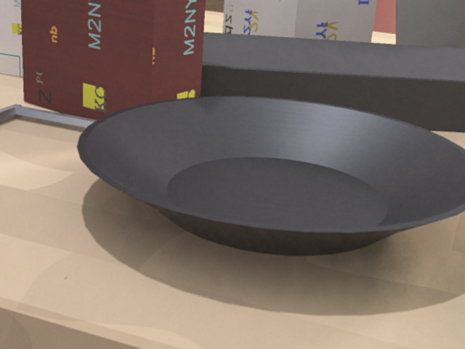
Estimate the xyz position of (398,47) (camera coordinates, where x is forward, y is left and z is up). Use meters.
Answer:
(0.476, -0.109, 0.083)

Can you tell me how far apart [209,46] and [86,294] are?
252 mm

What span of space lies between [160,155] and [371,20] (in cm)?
26.8

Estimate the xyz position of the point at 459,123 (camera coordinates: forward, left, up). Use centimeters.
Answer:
(39.9, -12.5, 2.8)

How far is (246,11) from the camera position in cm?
53.2

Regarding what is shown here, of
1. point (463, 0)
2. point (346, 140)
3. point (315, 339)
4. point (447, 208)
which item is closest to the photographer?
point (315, 339)

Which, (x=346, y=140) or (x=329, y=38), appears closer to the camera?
(x=346, y=140)

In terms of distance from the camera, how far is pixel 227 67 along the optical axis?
15.08 inches

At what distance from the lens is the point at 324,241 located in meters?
0.225

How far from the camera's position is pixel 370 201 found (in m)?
0.284

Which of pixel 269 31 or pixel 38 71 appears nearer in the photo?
pixel 38 71

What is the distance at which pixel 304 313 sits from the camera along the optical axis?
209 mm

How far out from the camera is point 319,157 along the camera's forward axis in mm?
324

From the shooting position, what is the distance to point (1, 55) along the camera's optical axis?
44.8cm

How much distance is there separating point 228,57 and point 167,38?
71mm

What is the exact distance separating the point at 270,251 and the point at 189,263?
0.091ft

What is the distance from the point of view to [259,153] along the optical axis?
0.327m

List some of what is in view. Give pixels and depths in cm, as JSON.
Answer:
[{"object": "hex key", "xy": [44, 117], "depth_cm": 36.0}]
